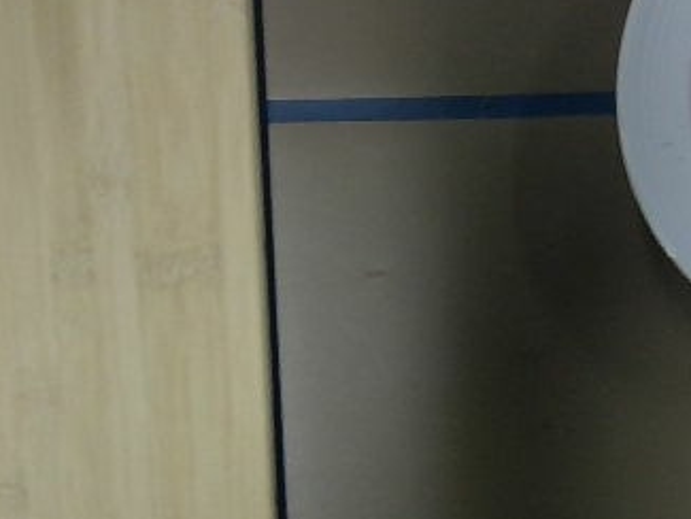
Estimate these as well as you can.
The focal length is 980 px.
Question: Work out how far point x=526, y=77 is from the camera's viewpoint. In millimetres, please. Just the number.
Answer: 434

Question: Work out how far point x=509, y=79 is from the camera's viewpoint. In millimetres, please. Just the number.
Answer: 435

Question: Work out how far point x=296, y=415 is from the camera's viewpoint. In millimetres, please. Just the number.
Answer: 454

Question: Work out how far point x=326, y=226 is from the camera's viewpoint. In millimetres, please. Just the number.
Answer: 444

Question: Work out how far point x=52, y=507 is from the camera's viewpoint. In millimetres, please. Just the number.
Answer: 458

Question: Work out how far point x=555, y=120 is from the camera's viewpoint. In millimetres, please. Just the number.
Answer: 436

